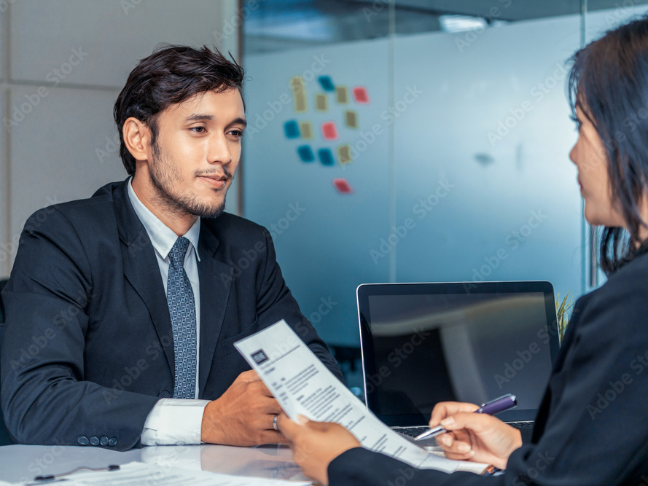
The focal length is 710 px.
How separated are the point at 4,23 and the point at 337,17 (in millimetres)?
2269

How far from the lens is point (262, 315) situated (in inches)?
72.1

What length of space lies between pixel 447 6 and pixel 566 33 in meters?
0.84

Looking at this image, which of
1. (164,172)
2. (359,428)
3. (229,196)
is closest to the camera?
(359,428)

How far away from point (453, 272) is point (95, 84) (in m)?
2.17

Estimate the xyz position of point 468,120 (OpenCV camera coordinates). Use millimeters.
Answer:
(810, -687, 3961)

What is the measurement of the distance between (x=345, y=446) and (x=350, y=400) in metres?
0.17

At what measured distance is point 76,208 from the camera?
163 centimetres

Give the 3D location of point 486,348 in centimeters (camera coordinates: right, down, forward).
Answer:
(34, 22, 146)

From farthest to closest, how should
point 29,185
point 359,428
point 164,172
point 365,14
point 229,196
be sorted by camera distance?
point 365,14
point 229,196
point 29,185
point 164,172
point 359,428

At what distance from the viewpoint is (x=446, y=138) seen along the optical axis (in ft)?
13.3

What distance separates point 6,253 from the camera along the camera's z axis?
3020 mm

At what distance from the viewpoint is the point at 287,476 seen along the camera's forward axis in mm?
1083

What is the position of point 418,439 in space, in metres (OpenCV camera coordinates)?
(0.16, 0.33, 1.18)

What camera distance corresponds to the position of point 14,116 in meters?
3.00

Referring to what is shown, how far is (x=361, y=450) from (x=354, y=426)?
0.14 meters

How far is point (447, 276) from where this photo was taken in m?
4.09

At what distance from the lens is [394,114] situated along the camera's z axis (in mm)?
4247

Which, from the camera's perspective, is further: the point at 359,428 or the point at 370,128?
the point at 370,128

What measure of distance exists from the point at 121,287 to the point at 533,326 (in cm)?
89

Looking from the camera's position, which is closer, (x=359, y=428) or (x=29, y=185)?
(x=359, y=428)

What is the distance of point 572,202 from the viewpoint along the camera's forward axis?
3.66 m

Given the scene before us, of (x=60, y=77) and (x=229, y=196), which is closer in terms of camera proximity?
(x=60, y=77)
